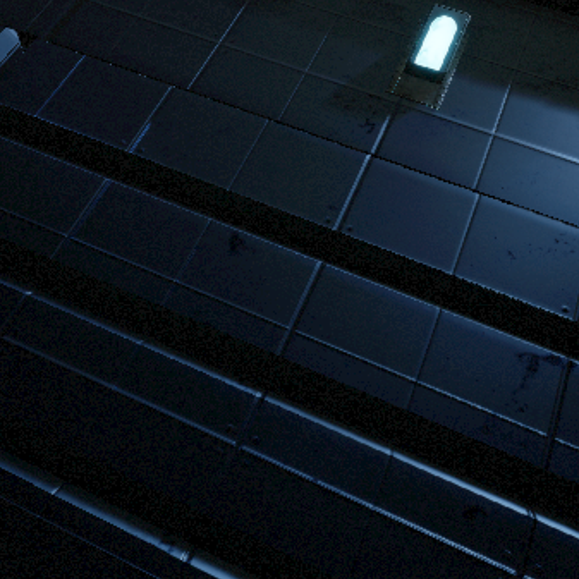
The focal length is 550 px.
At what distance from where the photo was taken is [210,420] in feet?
9.45

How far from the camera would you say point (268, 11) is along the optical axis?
490cm

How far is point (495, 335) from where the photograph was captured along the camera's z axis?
132 inches

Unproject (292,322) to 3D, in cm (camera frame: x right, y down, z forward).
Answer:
(1, 20, 323)

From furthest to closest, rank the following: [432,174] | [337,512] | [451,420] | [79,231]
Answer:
[432,174], [79,231], [451,420], [337,512]

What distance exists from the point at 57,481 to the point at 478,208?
10.0ft

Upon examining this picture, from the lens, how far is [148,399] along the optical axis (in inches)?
114

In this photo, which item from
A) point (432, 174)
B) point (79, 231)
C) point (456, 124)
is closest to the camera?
point (79, 231)

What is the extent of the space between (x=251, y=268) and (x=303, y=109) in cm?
163

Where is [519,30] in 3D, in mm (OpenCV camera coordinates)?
(1872, -2120, 5070)

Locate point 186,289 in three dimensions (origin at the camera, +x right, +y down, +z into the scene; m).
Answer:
(-0.63, 0.01, 3.26)

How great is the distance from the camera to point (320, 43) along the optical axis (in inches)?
187

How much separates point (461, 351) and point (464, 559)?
112cm

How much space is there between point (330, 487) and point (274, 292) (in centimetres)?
116

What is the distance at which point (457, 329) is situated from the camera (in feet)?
11.0

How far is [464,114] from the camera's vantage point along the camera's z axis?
4522mm

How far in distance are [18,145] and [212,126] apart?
133 centimetres

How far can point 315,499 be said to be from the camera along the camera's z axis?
2.75m

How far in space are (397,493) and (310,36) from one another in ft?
12.1

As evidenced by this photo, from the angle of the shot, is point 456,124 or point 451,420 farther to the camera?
point 456,124

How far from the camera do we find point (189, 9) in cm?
482

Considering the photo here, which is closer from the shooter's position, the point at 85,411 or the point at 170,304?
the point at 85,411
